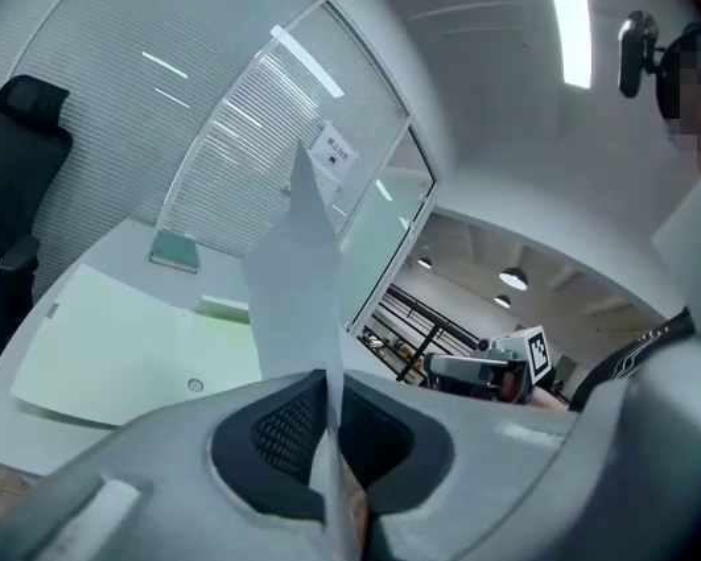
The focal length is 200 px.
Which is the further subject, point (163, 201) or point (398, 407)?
point (163, 201)

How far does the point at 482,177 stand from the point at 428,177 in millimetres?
712

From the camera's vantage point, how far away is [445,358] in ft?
0.713

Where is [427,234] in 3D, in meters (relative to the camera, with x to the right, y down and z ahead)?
(2.370, -1.405, 5.899)

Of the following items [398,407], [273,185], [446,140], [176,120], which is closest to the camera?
[398,407]

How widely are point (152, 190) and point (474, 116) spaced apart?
361.8 centimetres

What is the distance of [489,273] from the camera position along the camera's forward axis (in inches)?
206.26

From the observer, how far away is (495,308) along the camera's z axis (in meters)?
5.182

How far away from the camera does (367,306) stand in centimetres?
235.6

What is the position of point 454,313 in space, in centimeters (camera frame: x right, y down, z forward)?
(319.6, 101.8, 578.7)

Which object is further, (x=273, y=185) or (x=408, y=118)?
(x=408, y=118)

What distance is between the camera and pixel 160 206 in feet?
2.200

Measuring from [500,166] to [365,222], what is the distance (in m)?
1.951

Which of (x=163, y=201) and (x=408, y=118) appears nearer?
(x=163, y=201)

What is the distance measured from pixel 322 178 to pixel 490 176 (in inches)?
84.36

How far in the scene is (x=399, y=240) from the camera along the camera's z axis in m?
2.278

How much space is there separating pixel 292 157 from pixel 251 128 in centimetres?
28.7

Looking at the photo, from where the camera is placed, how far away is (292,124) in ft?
3.010

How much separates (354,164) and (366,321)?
1.756 metres

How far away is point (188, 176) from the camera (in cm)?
70.1

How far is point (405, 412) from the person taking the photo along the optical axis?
0.066 meters

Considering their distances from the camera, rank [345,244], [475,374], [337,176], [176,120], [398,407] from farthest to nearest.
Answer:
[345,244]
[337,176]
[176,120]
[475,374]
[398,407]

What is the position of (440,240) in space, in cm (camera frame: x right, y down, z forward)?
(274.2, -118.4, 578.8)
